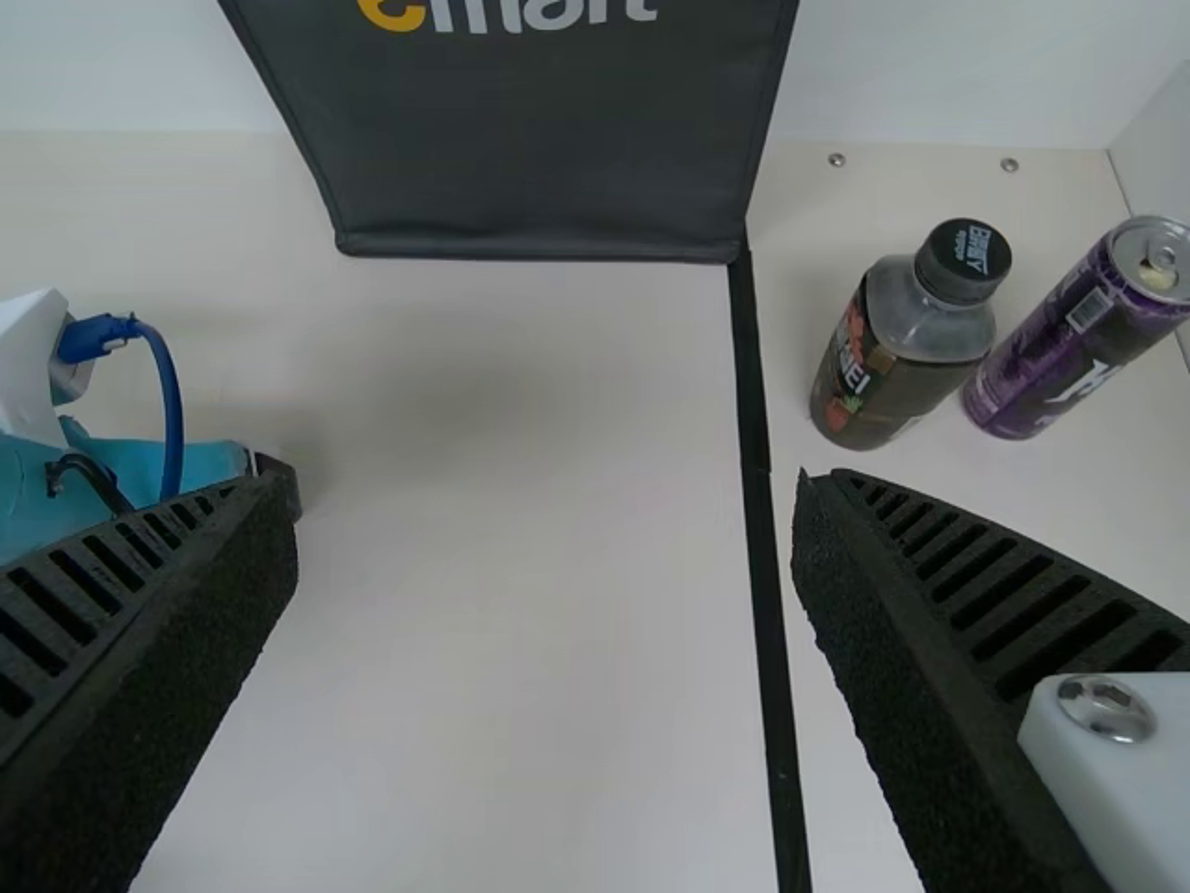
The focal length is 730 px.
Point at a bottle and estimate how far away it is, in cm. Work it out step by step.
Pixel: (915, 333)
Endpoints: (852, 300), (972, 368)
Size in pixels = √((972 - 852)² + (368 - 300)²) = 138 px
Real size ≈ 7.1 cm
Depth = focal length · real size / size in pixels = 730 · 7.1 / 138 = 37.6 cm
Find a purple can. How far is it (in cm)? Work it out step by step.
Pixel: (1125, 296)
Endpoints: (1054, 291), (1117, 371)
Size in pixels = √((1117 - 1054)² + (371 - 291)²) = 102 px
Real size ≈ 5.5 cm
Depth = focal length · real size / size in pixels = 730 · 5.5 / 102 = 39.4 cm
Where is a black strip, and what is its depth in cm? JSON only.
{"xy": [791, 847], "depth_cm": 38.3}
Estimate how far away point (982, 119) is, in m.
0.587
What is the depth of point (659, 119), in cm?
44.1
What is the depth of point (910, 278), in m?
0.369
